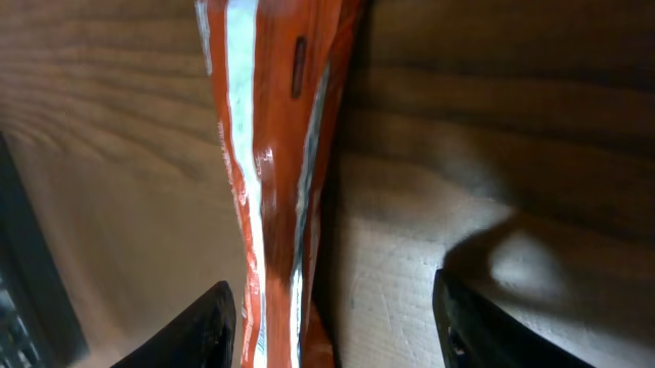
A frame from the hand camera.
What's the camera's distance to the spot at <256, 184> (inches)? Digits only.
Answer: 3.6
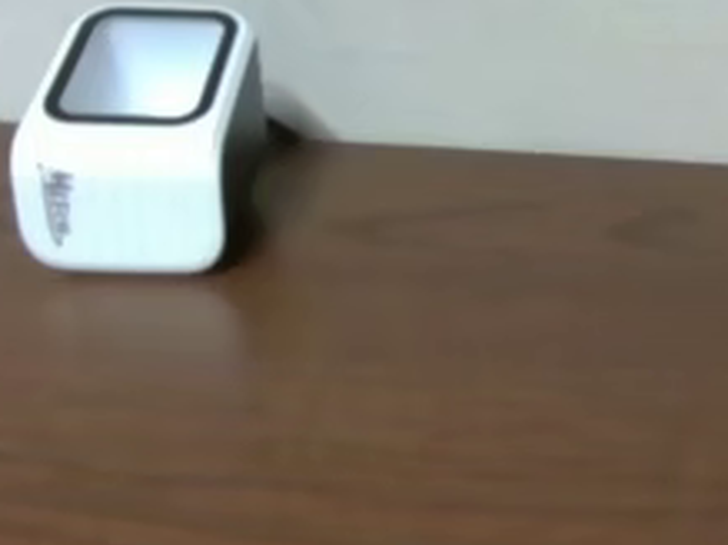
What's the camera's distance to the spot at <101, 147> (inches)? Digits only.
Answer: 19.0
